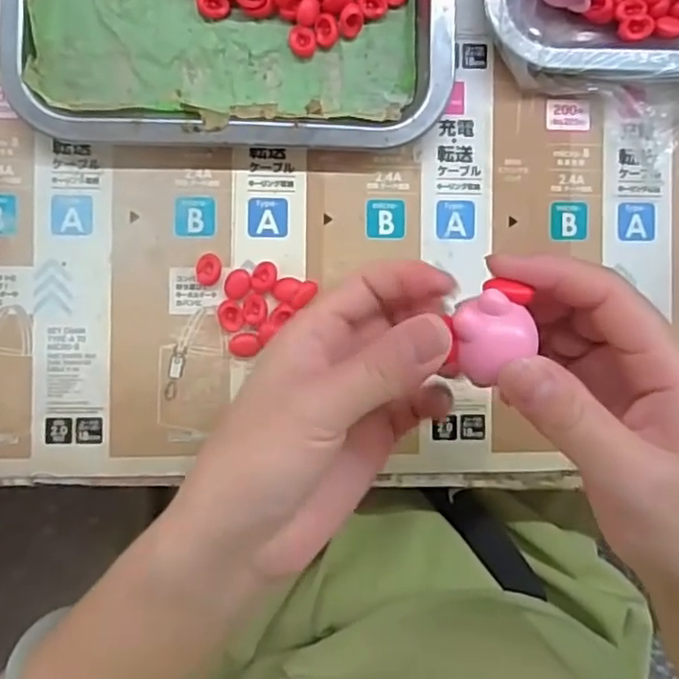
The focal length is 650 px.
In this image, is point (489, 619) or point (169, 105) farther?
point (489, 619)

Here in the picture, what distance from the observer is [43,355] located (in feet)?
1.07

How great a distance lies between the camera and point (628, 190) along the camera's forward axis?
329 millimetres

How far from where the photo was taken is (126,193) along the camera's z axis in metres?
0.32

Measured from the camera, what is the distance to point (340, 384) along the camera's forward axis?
8.25 inches

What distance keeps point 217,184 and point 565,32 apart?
0.19 metres

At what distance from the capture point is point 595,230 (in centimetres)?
33.1

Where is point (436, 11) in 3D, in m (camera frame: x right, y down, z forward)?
(0.047, -0.157, 0.291)

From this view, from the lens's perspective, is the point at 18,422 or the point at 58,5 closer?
the point at 58,5

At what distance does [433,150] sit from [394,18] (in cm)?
6.9

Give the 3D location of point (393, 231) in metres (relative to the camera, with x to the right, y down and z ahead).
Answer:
(0.028, -0.056, 0.325)

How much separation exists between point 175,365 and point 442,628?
181 millimetres

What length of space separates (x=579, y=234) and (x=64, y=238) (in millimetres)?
260

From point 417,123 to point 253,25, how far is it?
96 mm

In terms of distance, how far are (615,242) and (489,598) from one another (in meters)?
0.20

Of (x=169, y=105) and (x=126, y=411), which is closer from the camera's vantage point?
(x=169, y=105)

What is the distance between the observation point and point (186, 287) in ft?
1.07

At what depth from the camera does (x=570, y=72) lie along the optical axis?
0.30 metres

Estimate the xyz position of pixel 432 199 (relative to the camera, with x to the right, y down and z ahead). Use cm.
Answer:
(4.7, -7.2, 32.4)

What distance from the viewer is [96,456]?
0.33 meters

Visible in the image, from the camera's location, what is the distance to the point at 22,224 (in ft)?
1.04
